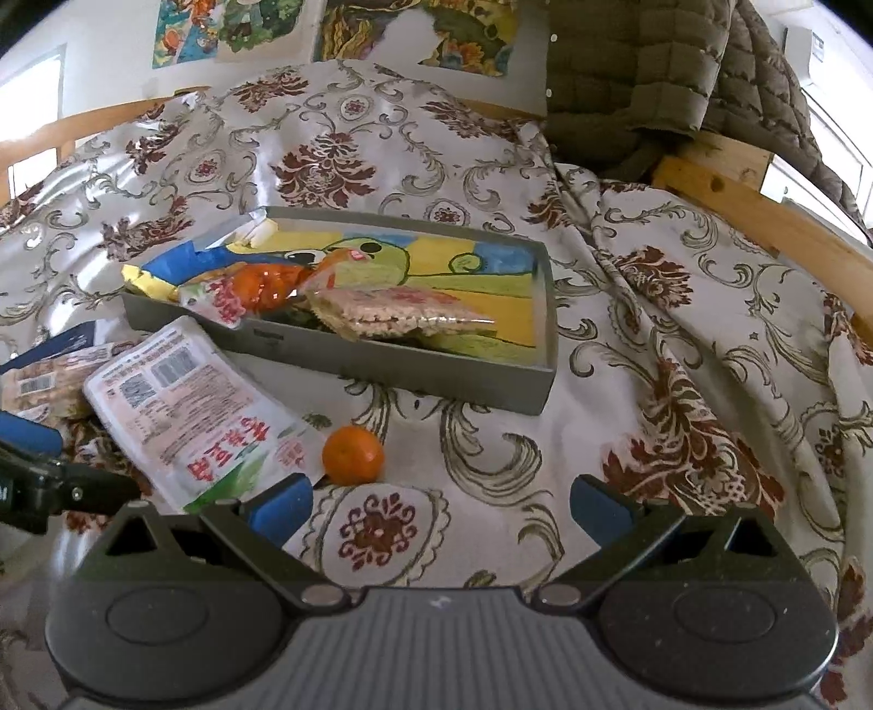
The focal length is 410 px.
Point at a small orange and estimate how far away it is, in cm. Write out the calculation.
Location: (353, 454)
Opposite edges: (352, 425), (352, 486)
Span in the image = 486 - 425 = 61 px
Physical span: about 3.3 cm
Distance = focal length * physical span / span in the image = 410 * 3.3 / 61 = 22.2 cm
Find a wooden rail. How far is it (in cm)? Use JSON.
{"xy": [764, 201], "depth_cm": 35.2}
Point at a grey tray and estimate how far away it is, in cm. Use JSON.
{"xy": [436, 372], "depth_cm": 23.9}
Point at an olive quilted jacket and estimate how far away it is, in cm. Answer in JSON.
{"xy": [655, 71], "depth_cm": 45.6}
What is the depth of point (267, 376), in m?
0.251
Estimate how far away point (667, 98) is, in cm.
44.7
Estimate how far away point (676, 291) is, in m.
0.329
